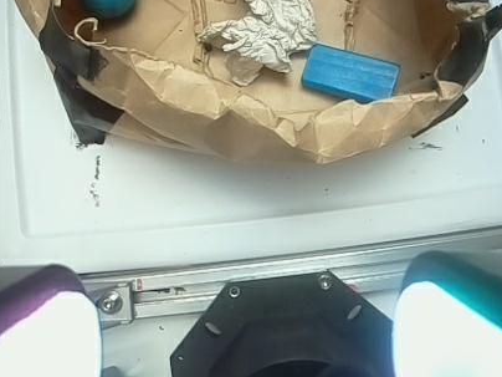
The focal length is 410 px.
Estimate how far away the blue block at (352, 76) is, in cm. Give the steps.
Actual span: about 6.2 cm
Opposite edges: (306, 64), (395, 88)
Apparent span = sqrt((395 - 306)^2 + (88 - 64)^2) = 92 px
Distance from the camera = focal length * actual span / apparent span = 410 * 6.2 / 92 = 27.6 cm
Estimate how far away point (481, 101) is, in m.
0.30
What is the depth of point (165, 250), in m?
0.29
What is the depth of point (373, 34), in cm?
29.7
